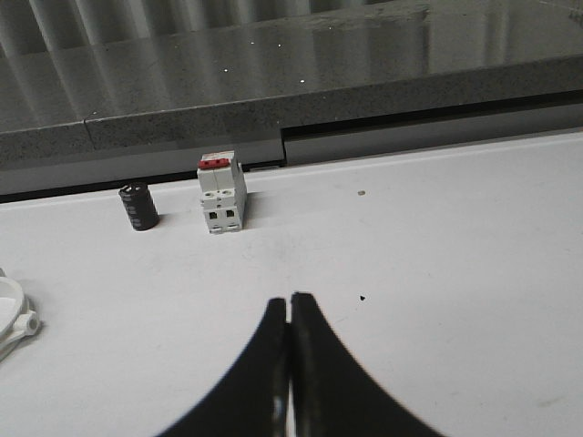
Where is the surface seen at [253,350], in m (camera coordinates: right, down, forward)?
(-0.007, 0.027, 0.087)

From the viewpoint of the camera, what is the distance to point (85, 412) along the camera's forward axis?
0.983 feet

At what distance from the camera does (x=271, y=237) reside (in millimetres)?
444

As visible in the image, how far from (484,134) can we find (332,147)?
185mm

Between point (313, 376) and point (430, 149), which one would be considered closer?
point (313, 376)

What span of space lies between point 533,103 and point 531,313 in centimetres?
32.4

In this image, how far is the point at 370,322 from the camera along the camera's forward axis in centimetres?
33.0

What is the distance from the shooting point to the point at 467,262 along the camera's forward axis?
1.218ft

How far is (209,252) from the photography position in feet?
1.43

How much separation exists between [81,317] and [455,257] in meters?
0.32

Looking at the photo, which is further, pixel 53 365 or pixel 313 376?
pixel 53 365

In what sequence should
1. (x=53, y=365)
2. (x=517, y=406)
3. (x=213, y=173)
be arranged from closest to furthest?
(x=517, y=406) < (x=53, y=365) < (x=213, y=173)

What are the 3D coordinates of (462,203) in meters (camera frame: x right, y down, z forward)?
(0.172, -0.004, 0.447)

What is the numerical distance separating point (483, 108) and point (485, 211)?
177 mm

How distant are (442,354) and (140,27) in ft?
3.36

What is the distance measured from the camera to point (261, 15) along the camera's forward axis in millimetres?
1048

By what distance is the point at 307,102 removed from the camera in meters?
0.52

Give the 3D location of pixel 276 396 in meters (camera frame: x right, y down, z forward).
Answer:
(-0.002, 0.030, 0.071)

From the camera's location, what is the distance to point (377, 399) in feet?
0.23

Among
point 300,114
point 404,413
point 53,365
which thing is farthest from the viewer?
point 300,114

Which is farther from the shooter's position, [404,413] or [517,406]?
[517,406]

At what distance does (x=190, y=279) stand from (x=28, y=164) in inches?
12.75

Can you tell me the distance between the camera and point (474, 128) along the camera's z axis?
54.9 centimetres
